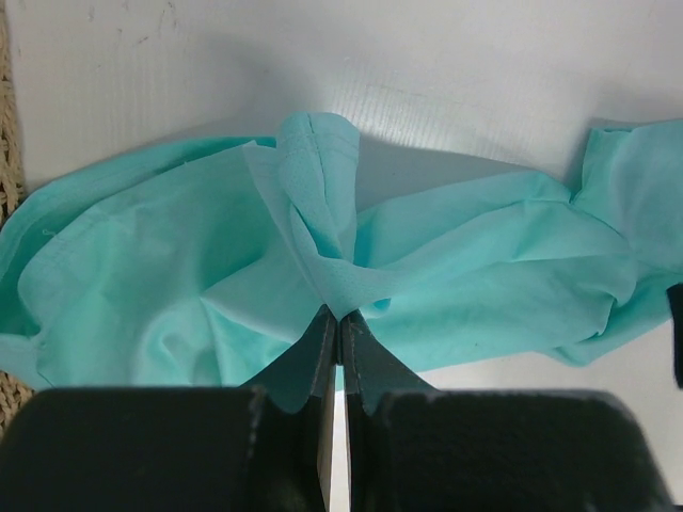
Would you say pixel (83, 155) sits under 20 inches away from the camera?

yes

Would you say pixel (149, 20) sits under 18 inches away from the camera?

yes

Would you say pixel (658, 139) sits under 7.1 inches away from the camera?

no

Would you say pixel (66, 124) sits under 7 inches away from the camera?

no

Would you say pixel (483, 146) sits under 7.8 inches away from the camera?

no

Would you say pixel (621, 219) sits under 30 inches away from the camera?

yes

